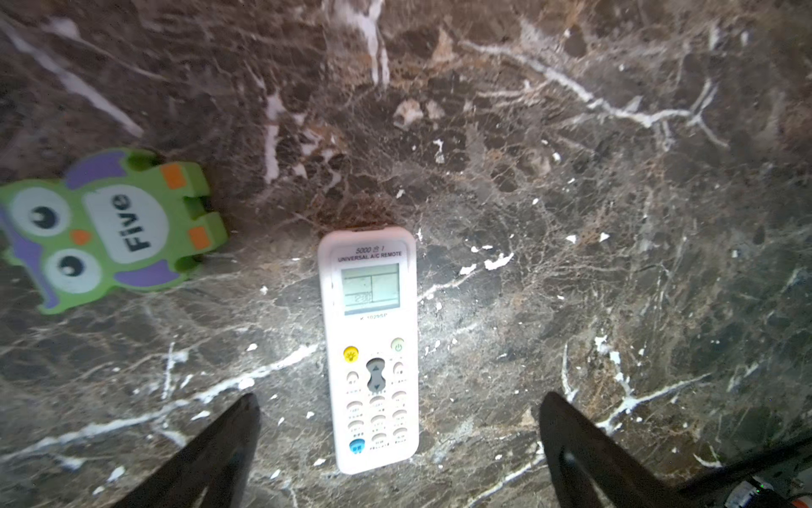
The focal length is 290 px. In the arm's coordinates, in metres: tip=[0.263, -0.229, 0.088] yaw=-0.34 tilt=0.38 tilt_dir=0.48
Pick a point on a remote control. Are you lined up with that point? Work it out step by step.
Remote control: at (371, 352)
Going straight down, the gripper lands at: (365, 326)
Offset right in the picture: about 0.003 m
Offset up in the picture: about -0.015 m
Picture right, in the arm's axes = (cos(yaw), sin(yaw)) = (cos(-0.34), sin(-0.34)) = (0.943, -0.333)
Picture up, in the arm's axes = (-sin(yaw), cos(yaw)) = (0.333, 0.943)
Move = offset right * picture right + offset up * picture up = 0.003 * (0.943, -0.333) + (-0.015) * (0.333, 0.943) = (-0.002, -0.015) m
Target = tip + move = (0.263, -0.229) + (-0.002, -0.015) = (0.261, -0.244) m
Distance to move = sqrt((-0.002)^2 + (-0.015)^2) = 0.015 m
Lined up (within 0.02 m)? 0.015 < 0.02, so yes
